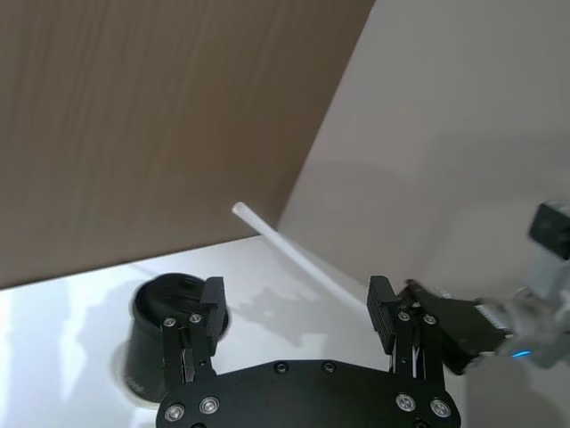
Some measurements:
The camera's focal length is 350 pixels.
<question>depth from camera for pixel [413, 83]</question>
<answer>approx. 69.1 centimetres</answer>
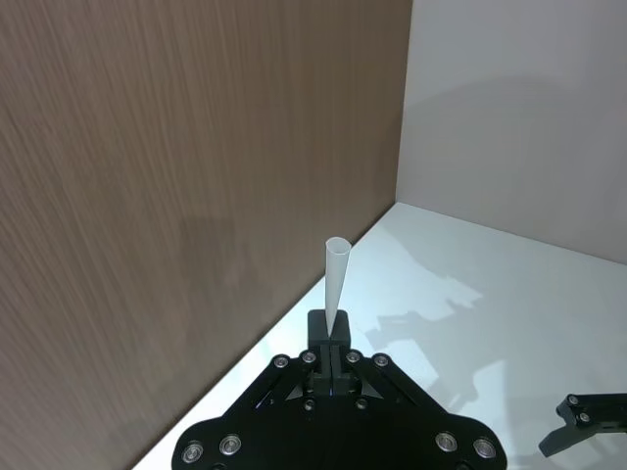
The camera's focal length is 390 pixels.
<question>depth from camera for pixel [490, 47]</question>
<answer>approx. 56.6 centimetres</answer>
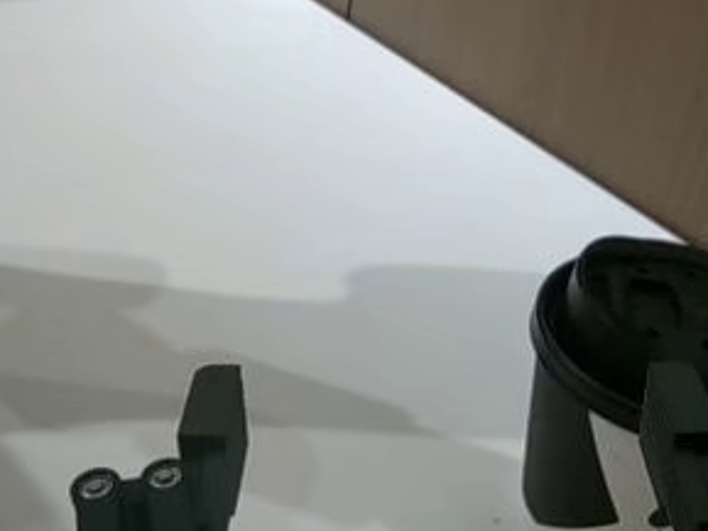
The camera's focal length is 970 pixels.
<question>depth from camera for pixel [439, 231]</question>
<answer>approx. 51.8 centimetres</answer>
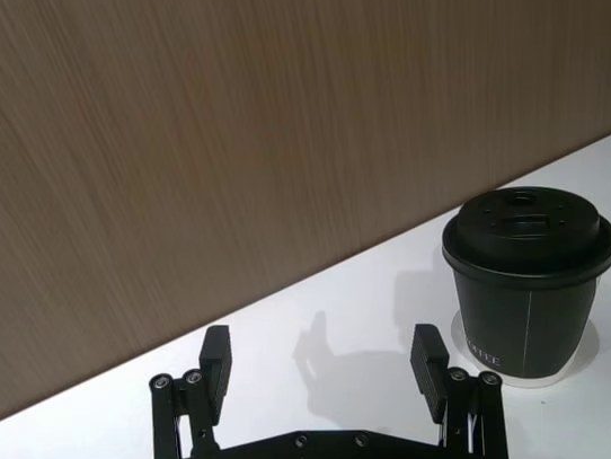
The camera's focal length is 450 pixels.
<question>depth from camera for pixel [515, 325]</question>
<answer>approx. 24.2 centimetres</answer>
